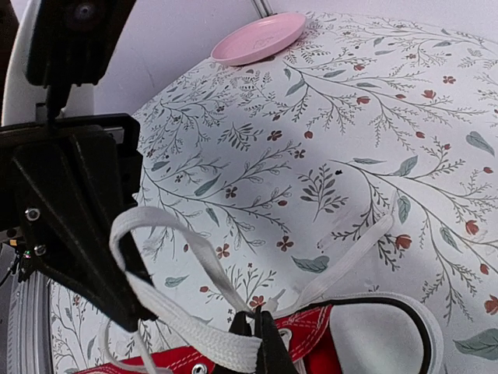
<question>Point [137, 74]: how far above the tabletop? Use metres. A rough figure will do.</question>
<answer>roughly 0.05 m</answer>
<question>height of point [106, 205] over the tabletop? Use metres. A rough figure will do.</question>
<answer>roughly 0.13 m</answer>
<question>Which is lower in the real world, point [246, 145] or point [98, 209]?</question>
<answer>point [246, 145]</answer>
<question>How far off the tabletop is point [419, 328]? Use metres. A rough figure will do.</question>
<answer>roughly 0.04 m</answer>
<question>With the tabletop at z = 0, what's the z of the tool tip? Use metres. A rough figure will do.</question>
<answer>roughly 0.08 m</answer>
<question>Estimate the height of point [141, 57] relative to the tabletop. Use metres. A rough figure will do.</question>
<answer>roughly 0.08 m</answer>
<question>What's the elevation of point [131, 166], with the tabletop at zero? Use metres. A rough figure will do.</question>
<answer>roughly 0.11 m</answer>
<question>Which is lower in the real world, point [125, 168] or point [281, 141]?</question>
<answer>point [281, 141]</answer>
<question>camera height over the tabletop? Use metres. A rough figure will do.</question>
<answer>roughly 0.17 m</answer>
